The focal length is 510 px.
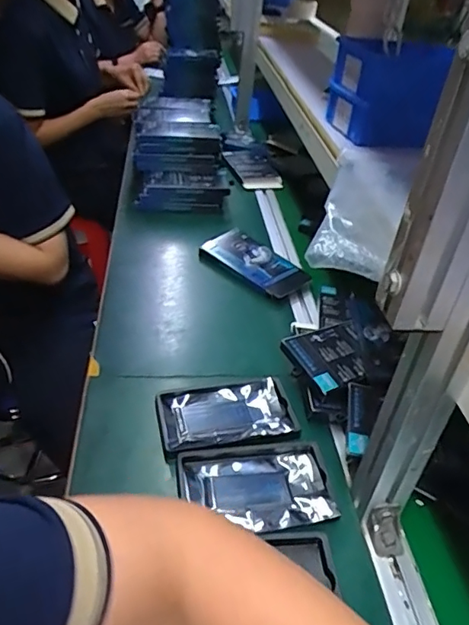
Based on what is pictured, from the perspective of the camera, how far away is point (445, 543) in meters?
0.518

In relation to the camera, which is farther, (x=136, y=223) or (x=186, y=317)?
(x=136, y=223)

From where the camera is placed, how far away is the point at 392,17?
0.717 meters

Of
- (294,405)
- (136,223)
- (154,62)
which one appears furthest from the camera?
(154,62)

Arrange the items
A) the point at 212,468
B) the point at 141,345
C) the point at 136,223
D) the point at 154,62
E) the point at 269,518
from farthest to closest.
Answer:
the point at 154,62
the point at 136,223
the point at 141,345
the point at 212,468
the point at 269,518

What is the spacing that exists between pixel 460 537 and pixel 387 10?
0.689 m

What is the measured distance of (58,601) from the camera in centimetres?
23.9

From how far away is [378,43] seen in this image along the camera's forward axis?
73.3 cm

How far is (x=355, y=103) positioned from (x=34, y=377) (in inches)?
30.03

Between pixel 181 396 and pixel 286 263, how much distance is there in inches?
13.50

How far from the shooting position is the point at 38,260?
841mm

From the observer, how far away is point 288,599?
0.286 meters

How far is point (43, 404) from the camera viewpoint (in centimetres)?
102.1

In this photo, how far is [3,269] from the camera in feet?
2.749

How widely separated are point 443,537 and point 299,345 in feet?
0.854

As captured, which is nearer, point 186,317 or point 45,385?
point 186,317

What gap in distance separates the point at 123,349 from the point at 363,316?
328mm

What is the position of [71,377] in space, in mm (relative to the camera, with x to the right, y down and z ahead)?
(-329, 132, 1022)

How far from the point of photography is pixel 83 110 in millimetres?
1206

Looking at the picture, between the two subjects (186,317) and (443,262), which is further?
(186,317)

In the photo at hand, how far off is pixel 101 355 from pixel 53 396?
412mm

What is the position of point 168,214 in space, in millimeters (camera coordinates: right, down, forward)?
(-130, -194, 1005)

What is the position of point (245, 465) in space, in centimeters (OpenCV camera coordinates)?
(1.2, 16.8, 55.4)
